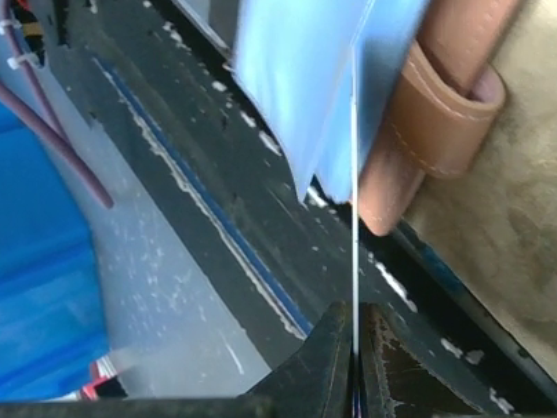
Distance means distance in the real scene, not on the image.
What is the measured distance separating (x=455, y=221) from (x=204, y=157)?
0.450 ft

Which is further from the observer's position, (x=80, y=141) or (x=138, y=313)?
(x=138, y=313)

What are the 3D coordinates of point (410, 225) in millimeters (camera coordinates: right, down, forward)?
(37, 5, 164)

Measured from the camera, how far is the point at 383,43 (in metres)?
0.124

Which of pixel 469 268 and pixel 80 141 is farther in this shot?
pixel 80 141

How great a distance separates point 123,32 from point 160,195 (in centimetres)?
8.0

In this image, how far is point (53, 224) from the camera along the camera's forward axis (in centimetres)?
49.2

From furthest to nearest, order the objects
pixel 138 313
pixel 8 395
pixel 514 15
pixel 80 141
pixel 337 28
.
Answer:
1. pixel 8 395
2. pixel 138 313
3. pixel 80 141
4. pixel 337 28
5. pixel 514 15

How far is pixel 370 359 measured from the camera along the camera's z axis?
0.099 metres

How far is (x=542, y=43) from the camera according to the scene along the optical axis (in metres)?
0.108

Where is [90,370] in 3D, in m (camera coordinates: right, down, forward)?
(-0.190, 0.165, 0.644)

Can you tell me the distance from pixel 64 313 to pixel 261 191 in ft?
1.222

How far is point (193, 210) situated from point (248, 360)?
77mm

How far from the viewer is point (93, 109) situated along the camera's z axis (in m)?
0.365

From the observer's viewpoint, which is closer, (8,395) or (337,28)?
(337,28)

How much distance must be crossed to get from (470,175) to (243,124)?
10.3 centimetres

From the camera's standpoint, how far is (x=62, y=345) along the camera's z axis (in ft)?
1.895

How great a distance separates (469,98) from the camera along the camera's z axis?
0.122m

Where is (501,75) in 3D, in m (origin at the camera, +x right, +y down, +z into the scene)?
(0.046, -0.028, 0.119)

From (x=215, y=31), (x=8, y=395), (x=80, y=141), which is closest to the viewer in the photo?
(x=215, y=31)

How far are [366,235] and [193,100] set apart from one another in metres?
0.104

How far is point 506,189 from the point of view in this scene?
0.422ft

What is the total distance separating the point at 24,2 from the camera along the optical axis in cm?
38.0
